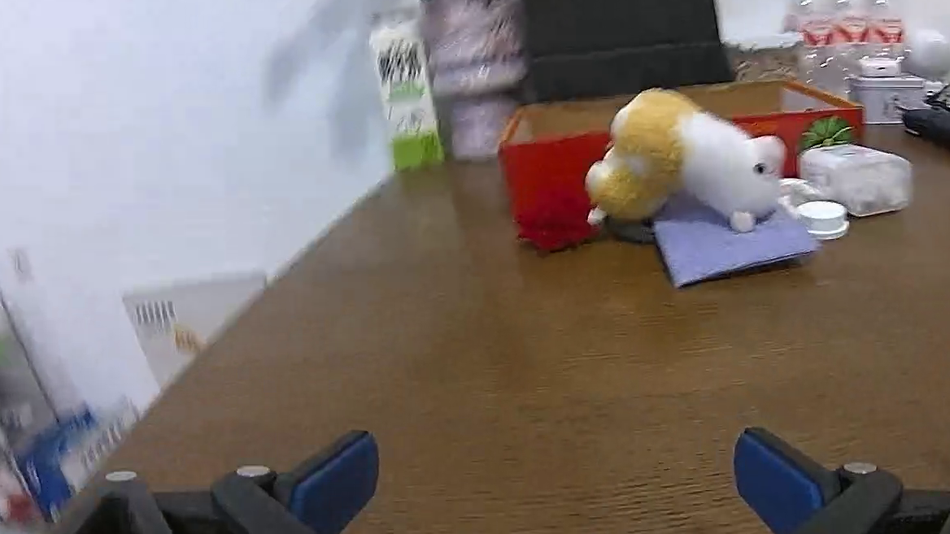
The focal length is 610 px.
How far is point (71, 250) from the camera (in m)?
1.08
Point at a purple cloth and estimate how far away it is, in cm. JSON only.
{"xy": [700, 246], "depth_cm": 38.8}
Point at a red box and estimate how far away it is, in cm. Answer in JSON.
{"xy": [551, 144], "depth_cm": 50.0}
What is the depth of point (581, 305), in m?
0.37
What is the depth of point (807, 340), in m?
0.29
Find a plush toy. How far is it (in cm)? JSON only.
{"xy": [668, 147], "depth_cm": 38.3}
